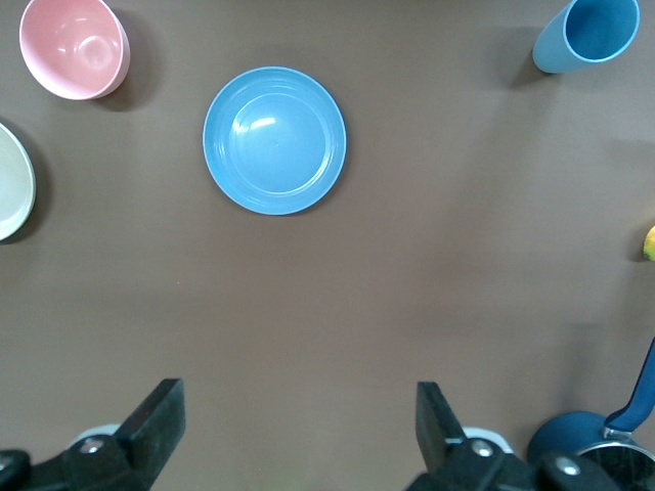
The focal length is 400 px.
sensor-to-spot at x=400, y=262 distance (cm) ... 59.0
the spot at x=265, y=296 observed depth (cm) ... 61.0
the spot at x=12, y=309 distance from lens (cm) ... 63.6
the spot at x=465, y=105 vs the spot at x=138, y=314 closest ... spot at x=465, y=105
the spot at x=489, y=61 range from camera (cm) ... 53.3
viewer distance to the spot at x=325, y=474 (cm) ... 66.4
